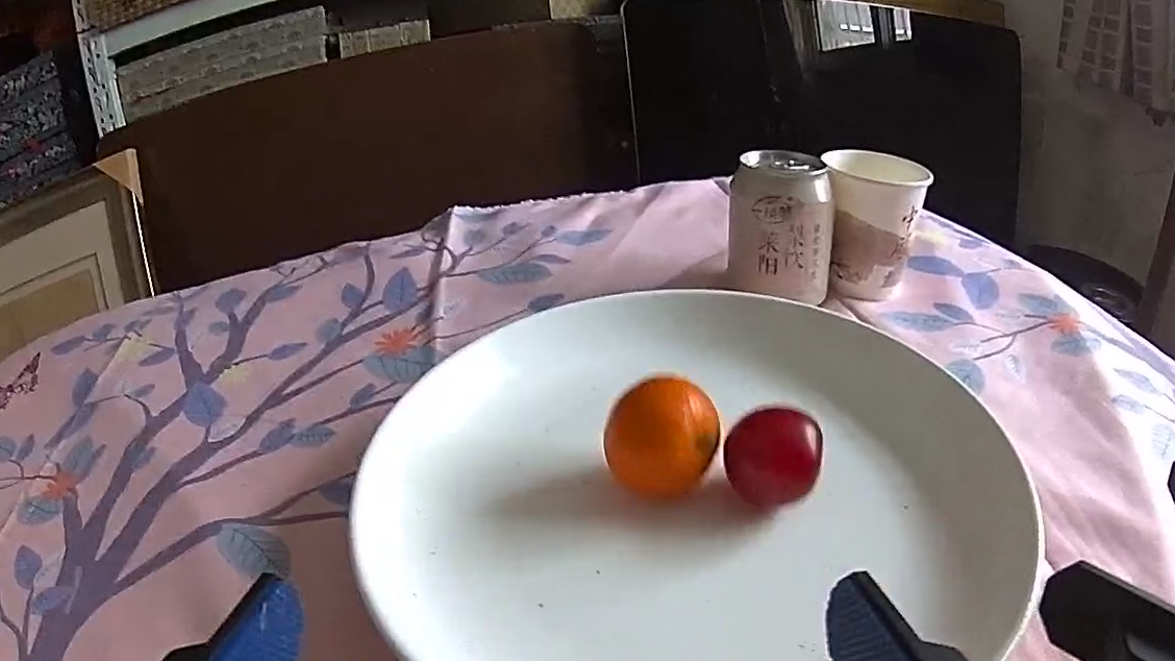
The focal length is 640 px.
**Question:** Would the large orange seen at [663, 433] make it through a 0.9 inches-wide passage?
**Answer:** No.

**Question:** What's the straight distance from the round red tomato seen at [772, 451] over to the white plate seen at [622, 639]? Round it.
**Answer:** Approximately 3 inches.

**Question:** whats closer to the camera the large orange seen at [663, 433] or the white plate
**Answer:** The white plate.

**Question:** Looking at this photo, what's the depth of the round red tomato seen at [772, 451]? Round it.
**Answer:** Approximately 9 inches.

